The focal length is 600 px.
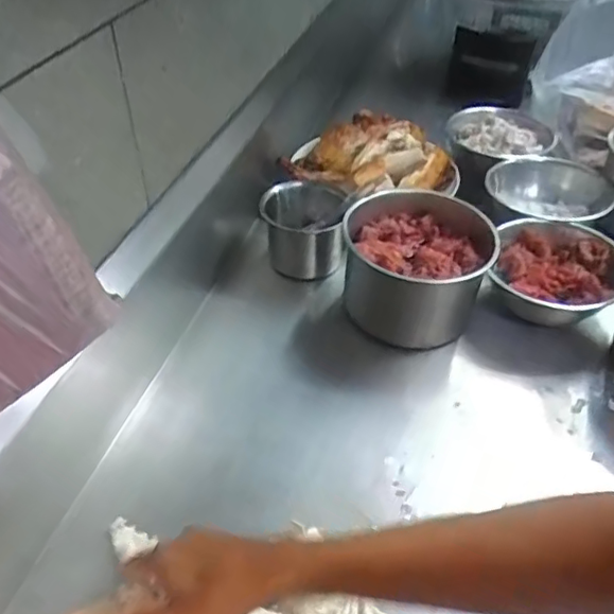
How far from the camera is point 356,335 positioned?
0.717 m

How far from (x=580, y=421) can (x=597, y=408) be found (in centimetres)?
2.7

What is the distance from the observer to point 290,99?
1.545 m

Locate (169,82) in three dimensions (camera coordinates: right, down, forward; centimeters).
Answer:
(-14.4, -23.5, 62.7)

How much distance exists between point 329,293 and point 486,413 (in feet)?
0.884

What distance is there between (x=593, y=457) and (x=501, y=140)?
0.523 meters

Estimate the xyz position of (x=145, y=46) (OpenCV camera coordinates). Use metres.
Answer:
(-0.156, -0.253, 0.581)

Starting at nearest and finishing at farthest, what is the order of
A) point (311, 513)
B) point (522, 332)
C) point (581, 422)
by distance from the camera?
point (311, 513) < point (581, 422) < point (522, 332)

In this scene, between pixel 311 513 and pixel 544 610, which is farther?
pixel 311 513

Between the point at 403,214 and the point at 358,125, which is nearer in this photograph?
the point at 403,214

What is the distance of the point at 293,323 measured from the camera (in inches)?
28.50

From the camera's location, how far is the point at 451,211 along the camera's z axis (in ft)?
2.490

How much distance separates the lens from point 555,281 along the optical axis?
701 millimetres

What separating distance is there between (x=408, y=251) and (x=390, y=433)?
0.227 metres

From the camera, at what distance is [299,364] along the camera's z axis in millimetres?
672

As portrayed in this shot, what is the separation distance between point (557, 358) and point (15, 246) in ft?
1.935

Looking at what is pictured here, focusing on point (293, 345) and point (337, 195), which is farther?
point (337, 195)

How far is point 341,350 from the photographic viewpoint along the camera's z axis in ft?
2.304

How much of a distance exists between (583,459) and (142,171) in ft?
1.731

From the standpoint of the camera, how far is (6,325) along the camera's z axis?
12.10 inches

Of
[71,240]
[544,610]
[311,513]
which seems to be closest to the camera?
[71,240]

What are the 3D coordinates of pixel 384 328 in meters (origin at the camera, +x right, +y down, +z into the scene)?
(0.088, 0.024, 0.682)

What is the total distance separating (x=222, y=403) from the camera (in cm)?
63.7
